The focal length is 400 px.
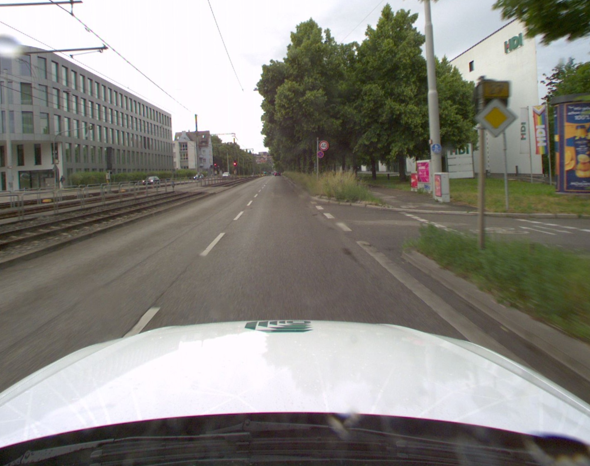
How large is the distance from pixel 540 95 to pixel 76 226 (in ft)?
160

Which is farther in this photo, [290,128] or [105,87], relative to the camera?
[105,87]

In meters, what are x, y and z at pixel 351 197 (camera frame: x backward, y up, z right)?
(-18.45, 1.64, 2.52)

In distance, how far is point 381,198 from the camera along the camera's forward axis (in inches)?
749

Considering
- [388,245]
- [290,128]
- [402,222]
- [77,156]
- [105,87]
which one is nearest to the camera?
[388,245]

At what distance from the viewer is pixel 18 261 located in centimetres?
715

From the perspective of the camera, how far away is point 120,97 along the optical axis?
71.3 m

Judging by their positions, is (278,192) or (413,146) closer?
(278,192)

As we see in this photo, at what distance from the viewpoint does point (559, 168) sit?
1633 cm

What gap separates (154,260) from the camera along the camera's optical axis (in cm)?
726

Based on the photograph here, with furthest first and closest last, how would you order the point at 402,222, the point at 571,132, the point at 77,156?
the point at 77,156 > the point at 571,132 > the point at 402,222

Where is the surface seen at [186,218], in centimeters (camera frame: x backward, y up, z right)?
(-1381, 51, -378)

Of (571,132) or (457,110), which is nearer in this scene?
(571,132)

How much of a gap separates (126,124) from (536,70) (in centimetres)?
6716

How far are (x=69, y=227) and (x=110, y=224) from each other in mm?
1276

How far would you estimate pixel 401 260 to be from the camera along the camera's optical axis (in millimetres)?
6937

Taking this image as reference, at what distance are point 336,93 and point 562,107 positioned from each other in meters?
16.8

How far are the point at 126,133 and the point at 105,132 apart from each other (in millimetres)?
9989

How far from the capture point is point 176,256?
7567 millimetres

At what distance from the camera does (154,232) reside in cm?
1068

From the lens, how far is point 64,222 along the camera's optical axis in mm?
14439

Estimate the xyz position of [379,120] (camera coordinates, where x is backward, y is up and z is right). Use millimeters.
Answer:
(-28619, 8062, 6089)

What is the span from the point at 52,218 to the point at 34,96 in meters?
41.9
